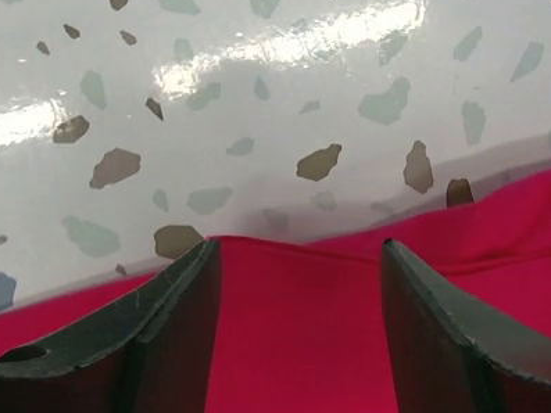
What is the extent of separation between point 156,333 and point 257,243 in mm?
103

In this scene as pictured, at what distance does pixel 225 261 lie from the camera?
18.9 cm

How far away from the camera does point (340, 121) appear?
208 mm

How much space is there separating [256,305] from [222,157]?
5.7 centimetres

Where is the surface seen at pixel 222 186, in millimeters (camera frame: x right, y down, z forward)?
(-20, -8, 210)

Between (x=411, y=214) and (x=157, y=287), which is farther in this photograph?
(x=411, y=214)

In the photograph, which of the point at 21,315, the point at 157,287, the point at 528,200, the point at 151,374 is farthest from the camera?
the point at 21,315

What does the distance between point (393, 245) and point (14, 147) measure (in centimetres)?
14.3

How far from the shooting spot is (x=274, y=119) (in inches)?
8.12

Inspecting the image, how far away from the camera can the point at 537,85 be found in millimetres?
211

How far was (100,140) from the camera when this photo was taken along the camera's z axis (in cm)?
20.3

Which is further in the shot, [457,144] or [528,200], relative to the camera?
[457,144]

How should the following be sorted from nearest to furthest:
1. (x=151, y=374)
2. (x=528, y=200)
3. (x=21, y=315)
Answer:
(x=151, y=374) → (x=528, y=200) → (x=21, y=315)

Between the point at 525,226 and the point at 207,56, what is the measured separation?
0.130m

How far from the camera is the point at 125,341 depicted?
8.3 centimetres

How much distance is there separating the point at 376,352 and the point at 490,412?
0.145 meters

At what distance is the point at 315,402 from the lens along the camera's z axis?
0.682ft

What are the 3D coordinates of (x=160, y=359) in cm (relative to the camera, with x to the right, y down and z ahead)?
(-1.8, 2.5, 9.0)

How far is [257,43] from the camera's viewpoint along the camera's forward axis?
0.200 metres

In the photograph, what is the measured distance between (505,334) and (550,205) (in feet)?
0.409

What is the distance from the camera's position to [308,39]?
0.660 ft

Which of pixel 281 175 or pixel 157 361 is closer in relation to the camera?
pixel 157 361

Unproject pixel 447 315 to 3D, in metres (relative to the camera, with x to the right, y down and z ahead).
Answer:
(0.029, 0.018, 0.092)
